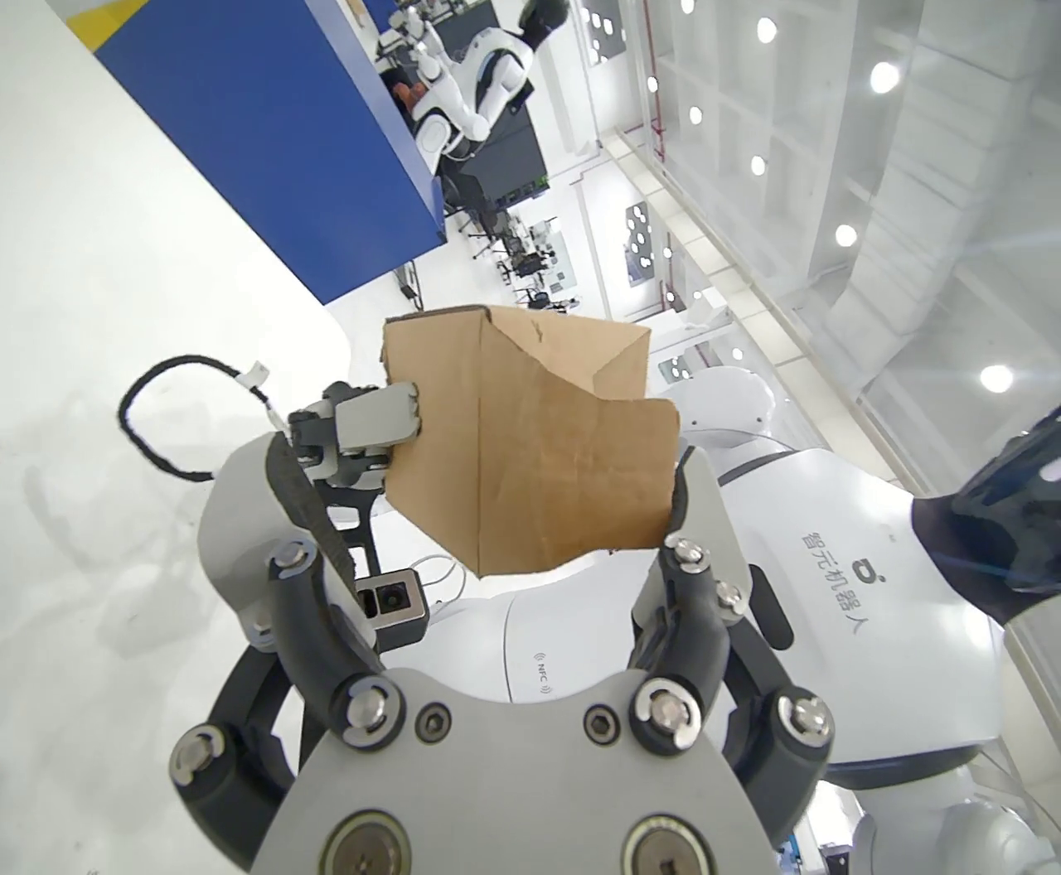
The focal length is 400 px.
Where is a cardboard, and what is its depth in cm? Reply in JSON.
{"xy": [540, 460], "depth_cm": 10.8}
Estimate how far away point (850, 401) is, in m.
4.500
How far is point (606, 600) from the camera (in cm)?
42.5
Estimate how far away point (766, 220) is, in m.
4.894
